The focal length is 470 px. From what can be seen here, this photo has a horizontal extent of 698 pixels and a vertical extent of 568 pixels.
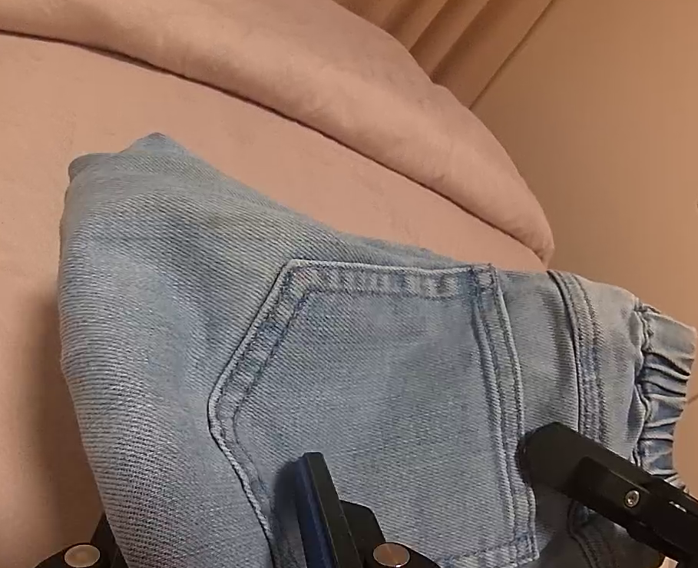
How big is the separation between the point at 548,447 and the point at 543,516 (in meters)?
0.029

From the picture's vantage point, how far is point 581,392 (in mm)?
178

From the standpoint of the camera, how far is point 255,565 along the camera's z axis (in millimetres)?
93

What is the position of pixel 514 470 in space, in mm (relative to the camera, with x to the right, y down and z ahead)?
(65, 66, 159)

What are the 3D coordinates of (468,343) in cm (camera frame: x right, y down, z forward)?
(4.5, 2.1, 17.0)

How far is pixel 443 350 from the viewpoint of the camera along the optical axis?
164 mm

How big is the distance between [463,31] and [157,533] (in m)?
1.341

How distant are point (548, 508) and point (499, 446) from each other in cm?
3.8

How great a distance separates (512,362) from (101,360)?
0.143 metres

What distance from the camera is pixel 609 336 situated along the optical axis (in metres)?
0.188

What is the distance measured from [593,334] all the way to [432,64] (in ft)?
3.760

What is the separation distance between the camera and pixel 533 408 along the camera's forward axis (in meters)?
0.169

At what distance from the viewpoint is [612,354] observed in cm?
18.7

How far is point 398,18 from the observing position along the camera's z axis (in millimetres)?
1060

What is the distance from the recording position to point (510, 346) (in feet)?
0.571

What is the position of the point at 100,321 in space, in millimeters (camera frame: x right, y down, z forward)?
(-58, 8, 99)

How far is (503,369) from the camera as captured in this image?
0.170m
